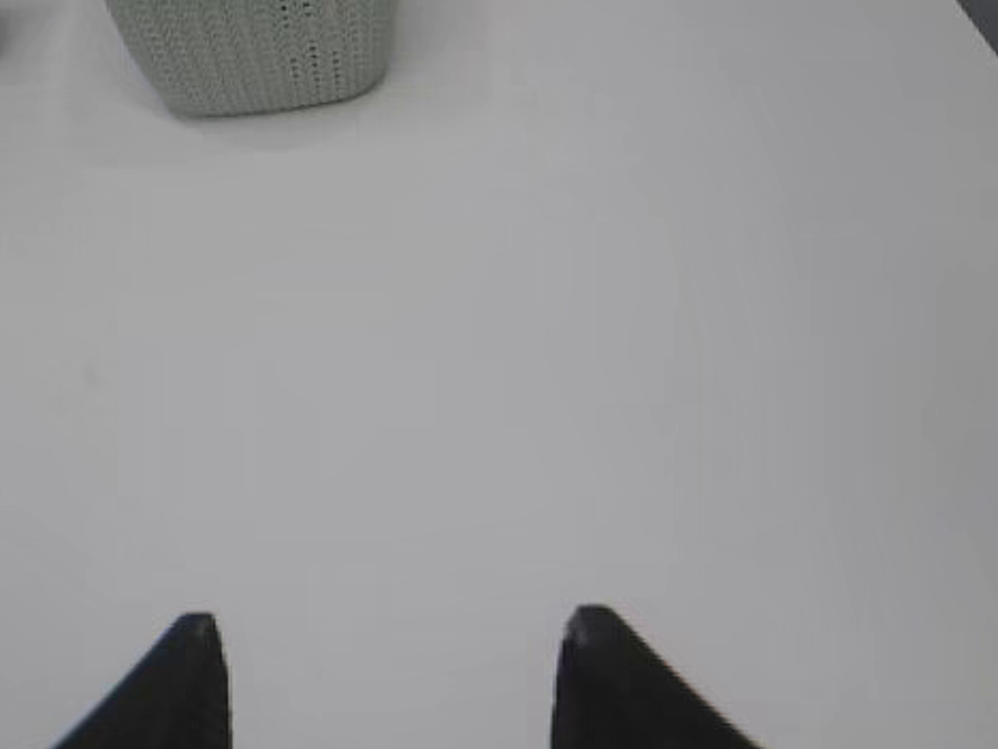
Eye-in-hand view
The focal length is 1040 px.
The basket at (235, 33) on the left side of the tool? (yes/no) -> yes
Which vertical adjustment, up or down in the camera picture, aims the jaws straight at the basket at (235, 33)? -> up
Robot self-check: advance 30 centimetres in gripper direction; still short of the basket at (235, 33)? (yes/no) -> yes
